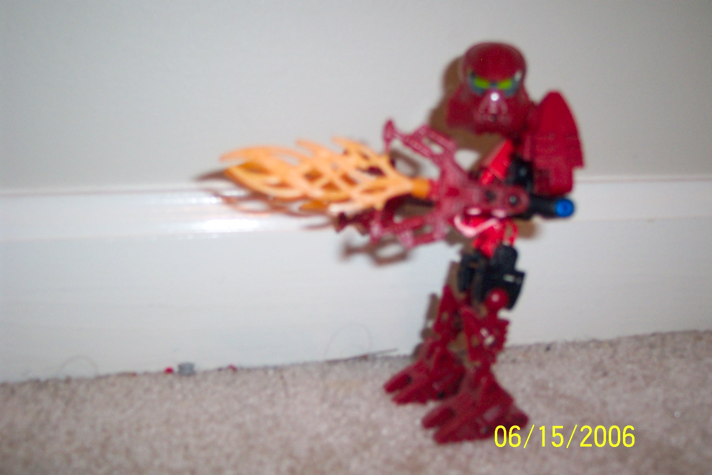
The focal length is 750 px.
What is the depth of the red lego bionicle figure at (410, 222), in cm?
33.9
